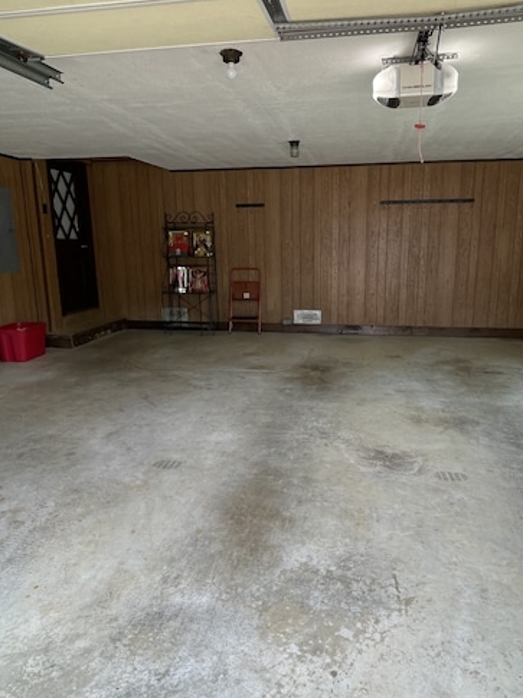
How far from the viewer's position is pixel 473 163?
6.54 m

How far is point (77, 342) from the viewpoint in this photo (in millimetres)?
6792

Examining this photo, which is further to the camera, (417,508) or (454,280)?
(454,280)

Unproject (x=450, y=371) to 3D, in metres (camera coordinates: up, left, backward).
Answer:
(-0.24, -2.00, -5.15)

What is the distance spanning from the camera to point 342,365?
543 centimetres

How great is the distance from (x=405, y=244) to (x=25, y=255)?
5027mm

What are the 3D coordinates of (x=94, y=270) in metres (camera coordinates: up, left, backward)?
(1.22, 2.61, -7.91)

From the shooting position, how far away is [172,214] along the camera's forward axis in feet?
24.7

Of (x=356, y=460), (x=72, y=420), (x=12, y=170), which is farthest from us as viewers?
(x=12, y=170)

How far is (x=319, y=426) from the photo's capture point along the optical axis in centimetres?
367

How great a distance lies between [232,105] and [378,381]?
274 cm

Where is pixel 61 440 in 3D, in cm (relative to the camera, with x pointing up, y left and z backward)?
(-65, 141, -354)

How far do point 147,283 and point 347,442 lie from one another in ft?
17.4

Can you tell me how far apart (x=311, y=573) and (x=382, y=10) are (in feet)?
8.09

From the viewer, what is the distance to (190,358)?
234 inches

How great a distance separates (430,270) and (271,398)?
12.3 feet

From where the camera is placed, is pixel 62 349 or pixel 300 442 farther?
pixel 62 349

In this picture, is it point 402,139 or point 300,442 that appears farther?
point 402,139

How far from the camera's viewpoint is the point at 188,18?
2.29 m

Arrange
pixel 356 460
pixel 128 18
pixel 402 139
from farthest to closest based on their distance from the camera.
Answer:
pixel 402 139, pixel 356 460, pixel 128 18

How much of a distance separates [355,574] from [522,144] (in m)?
5.30

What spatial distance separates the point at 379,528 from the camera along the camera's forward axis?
7.76 feet

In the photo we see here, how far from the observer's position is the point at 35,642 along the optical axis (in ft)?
5.78
